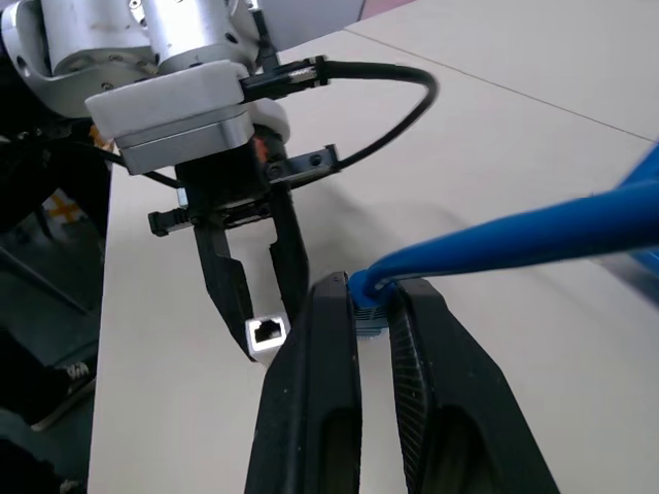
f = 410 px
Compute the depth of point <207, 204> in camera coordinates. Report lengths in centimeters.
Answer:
17.3 cm
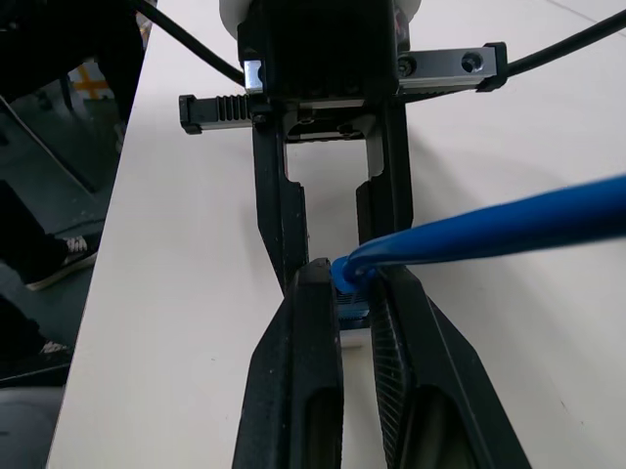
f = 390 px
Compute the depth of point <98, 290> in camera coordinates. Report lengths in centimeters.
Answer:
18.6 cm
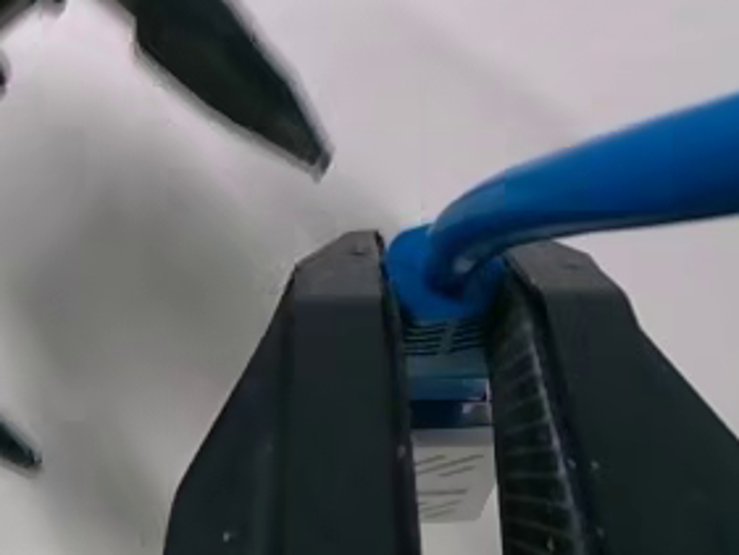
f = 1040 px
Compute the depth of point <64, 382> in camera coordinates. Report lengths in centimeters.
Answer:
26.0 cm
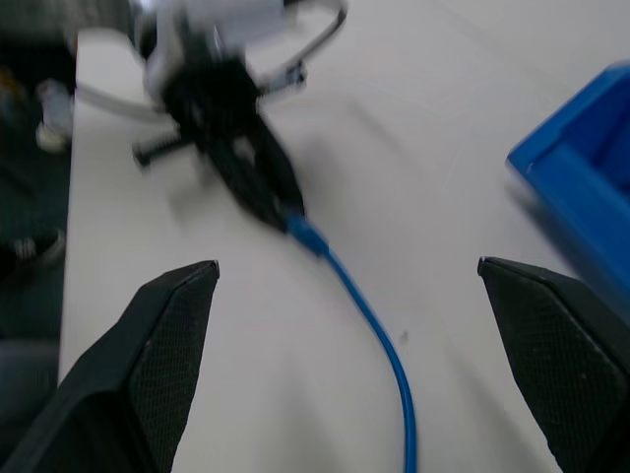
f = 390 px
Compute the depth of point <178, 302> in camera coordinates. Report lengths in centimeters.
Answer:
7.4 cm
